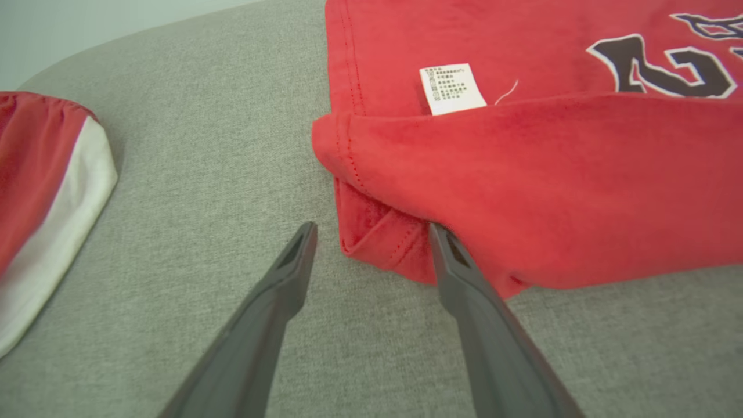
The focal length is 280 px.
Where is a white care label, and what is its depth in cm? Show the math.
Location: (450, 87)
Endpoints: (425, 92), (475, 83)
Size in pixels = sqrt((475 - 425)**2 + (92 - 83)**2) = 51 px
Real size ~ 2.5 cm
Distance = focal length * real size / size in pixels = 280 * 2.5 / 51 = 13.7 cm
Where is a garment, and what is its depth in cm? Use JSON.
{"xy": [579, 176], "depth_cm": 11.0}
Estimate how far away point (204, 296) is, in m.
0.122
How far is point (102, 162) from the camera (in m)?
0.149
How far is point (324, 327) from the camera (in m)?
0.111
